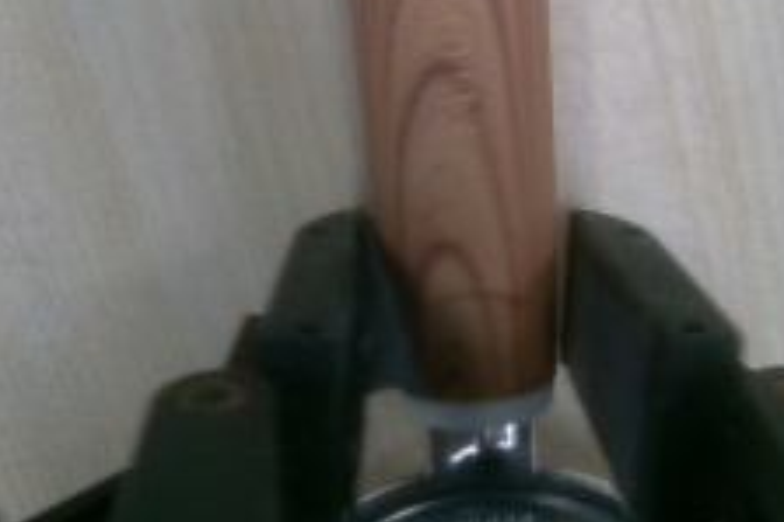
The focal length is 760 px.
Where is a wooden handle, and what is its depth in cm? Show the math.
Pixel: (456, 64)
Endpoints: (364, 105), (549, 91)
Size in the image = sqrt((549 - 364)^2 + (105 - 91)^2) = 186 px
Physical size ≈ 2.1 cm
Distance from the camera = focal length * physical size / size in the image = 760 * 2.1 / 186 = 8.6 cm
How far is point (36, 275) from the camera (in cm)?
11.7
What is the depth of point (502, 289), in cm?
8.7
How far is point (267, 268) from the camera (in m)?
0.12
